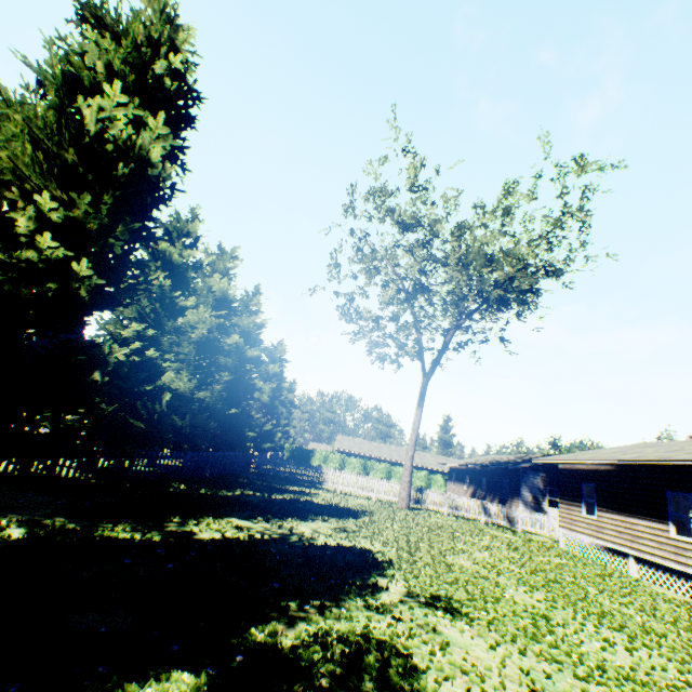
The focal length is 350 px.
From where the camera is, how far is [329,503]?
16.7m

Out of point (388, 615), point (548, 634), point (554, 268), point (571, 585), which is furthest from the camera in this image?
point (554, 268)

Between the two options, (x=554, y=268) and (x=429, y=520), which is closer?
(x=429, y=520)

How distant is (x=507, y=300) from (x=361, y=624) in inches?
935

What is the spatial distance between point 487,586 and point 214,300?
17.4m

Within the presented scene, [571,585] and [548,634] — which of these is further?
[571,585]

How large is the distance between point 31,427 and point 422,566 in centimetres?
972

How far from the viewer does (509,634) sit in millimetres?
5684

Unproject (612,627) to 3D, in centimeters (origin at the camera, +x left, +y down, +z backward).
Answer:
(-546, 577, -709)

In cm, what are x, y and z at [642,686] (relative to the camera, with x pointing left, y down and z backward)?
(-428, 490, -499)

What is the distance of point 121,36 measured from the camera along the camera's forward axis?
29.5ft

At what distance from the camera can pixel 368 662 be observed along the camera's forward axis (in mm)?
4047

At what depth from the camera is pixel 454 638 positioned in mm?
5223

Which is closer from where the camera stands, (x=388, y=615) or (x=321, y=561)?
(x=388, y=615)

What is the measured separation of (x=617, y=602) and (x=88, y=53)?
19.8 metres

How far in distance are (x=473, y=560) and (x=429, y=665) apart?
7.87m

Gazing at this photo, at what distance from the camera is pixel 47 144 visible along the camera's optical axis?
7.42 meters

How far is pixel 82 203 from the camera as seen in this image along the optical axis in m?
7.32

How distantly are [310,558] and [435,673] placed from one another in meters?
3.85

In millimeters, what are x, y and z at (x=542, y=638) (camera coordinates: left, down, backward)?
(-3250, 4844, -5730)

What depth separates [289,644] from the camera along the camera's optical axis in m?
4.08

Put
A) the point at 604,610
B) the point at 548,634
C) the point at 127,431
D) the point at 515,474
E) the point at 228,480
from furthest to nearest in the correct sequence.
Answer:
the point at 515,474, the point at 228,480, the point at 127,431, the point at 604,610, the point at 548,634

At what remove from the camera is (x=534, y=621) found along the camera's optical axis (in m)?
6.52
